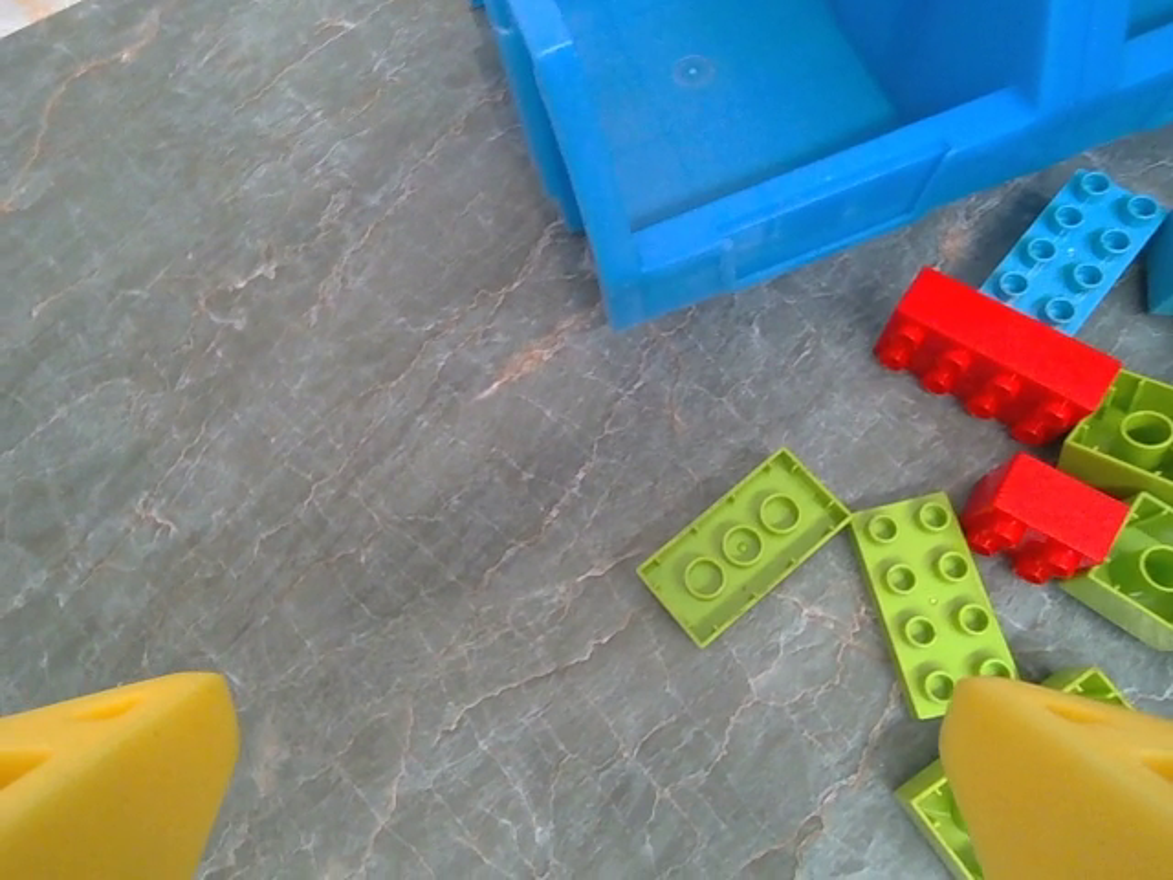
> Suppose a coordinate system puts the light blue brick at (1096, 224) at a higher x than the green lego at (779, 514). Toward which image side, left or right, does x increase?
right
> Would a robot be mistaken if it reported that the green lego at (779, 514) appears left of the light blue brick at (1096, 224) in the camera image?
no
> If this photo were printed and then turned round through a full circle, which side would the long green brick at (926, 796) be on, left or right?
right
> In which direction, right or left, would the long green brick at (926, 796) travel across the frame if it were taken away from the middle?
right
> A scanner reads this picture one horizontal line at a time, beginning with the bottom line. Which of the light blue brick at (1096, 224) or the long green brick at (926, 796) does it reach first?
the long green brick
